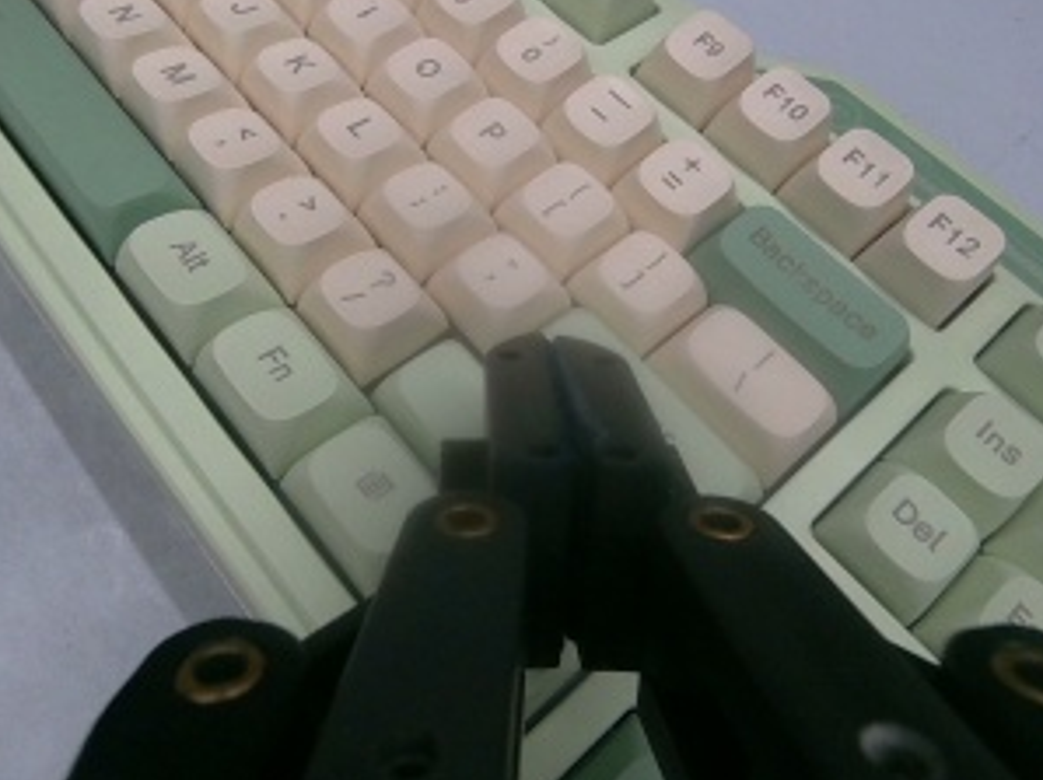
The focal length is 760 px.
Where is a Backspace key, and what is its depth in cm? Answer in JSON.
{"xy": [810, 292], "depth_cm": 12.3}
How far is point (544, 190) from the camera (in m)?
0.130
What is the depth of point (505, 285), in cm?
12.0
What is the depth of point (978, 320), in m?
0.132
